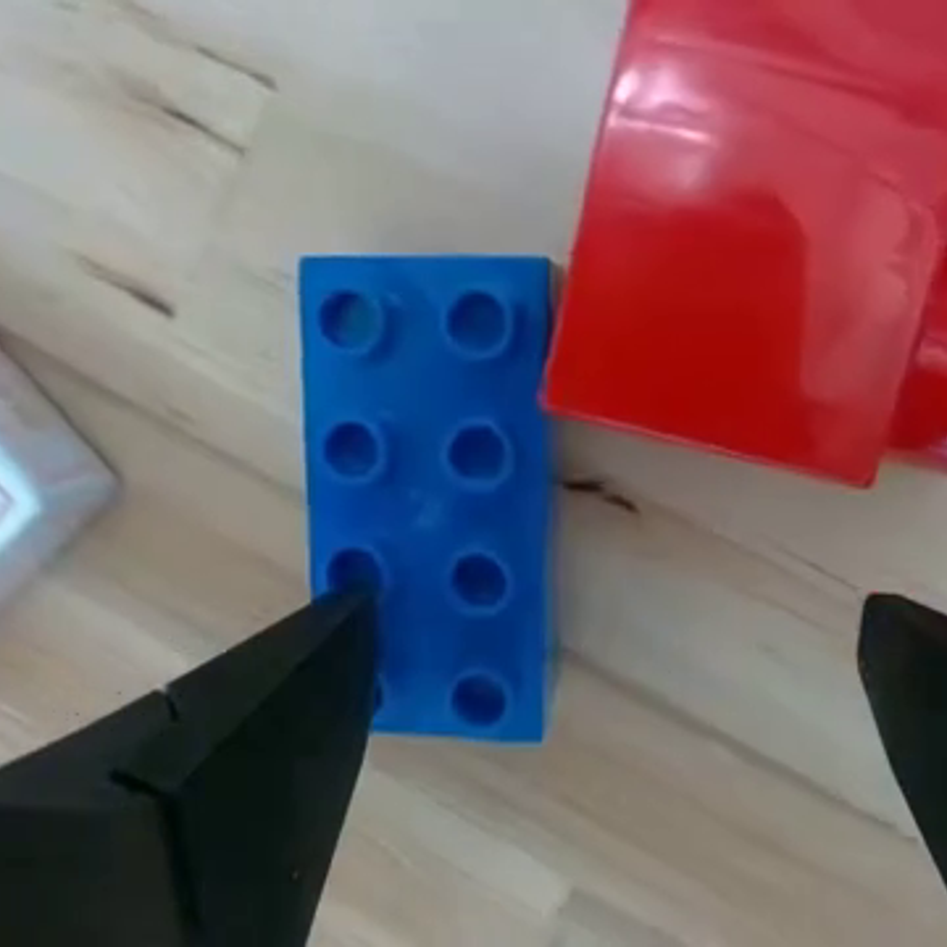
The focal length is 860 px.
Operator: If the photo were rotated a quarter turn clockwise, would the larger red brick seen at (832, 224) end up nearer the bottom or top?
Robot: bottom
Operator: If my eyes are on the blue brick seen at (430, 514) and I'm where the camera is, should I glance right or left to spot the larger red brick seen at (832, 224)?
Robot: right
